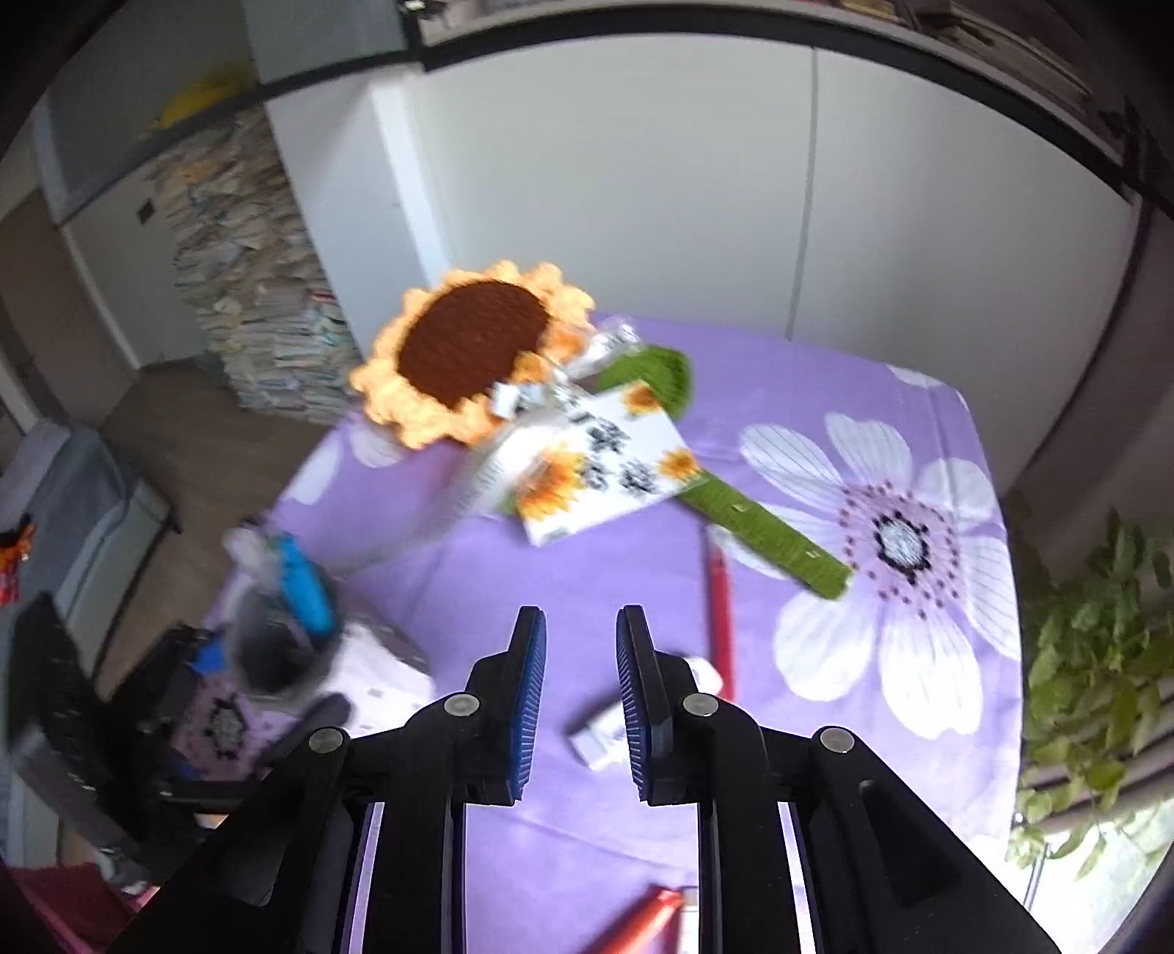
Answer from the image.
### Please work out how wide the card is. Give it in millimeters. Leave out the unit.
105

### Distance, the card located at (621, 455) to the red pen located at (715, 558) in millimeters? Leave out the unit.
84

